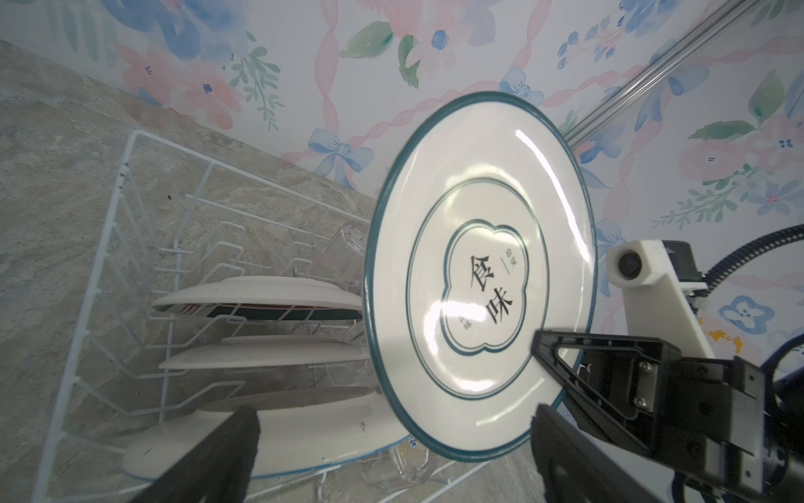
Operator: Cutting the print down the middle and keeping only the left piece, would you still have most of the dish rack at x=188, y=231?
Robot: Yes
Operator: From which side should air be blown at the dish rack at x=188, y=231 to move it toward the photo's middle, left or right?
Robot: Left
